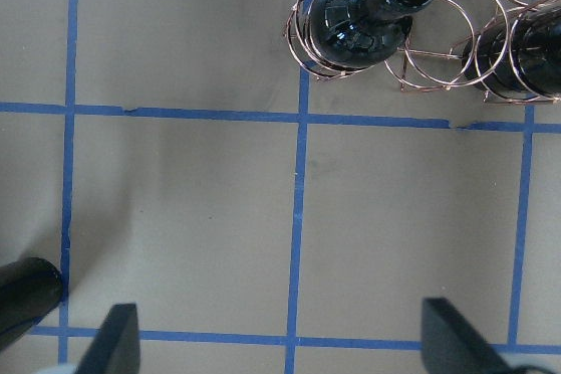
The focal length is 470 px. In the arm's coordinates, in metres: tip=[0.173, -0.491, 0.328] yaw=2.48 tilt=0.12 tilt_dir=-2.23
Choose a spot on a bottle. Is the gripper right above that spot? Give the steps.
Bottle: at (361, 9)
Spot straight below the gripper: (255, 198)
Gap right in the image ≈ 0.064 m
Gap up in the image ≈ 0.139 m
Image right, in the arm's axes = (cos(yaw), sin(yaw)) = (cos(2.48), sin(2.48)) = (-0.789, 0.614)
Image up, in the arm's axes = (-sin(yaw), cos(yaw)) = (-0.614, -0.789)
Move = gap right × image right + gap up × image up = 0.064 × (-0.789, 0.614) + 0.139 × (-0.614, -0.789) = (-0.136, -0.070) m
New position = tip + move = (0.173, -0.491) + (-0.136, -0.070) = (0.037, -0.561) m
Length of the move = √((-0.136)² + (-0.070)²) = 0.153 m
Lined up (within 0.02 m)? 0.153 ≥ 0.02, so no
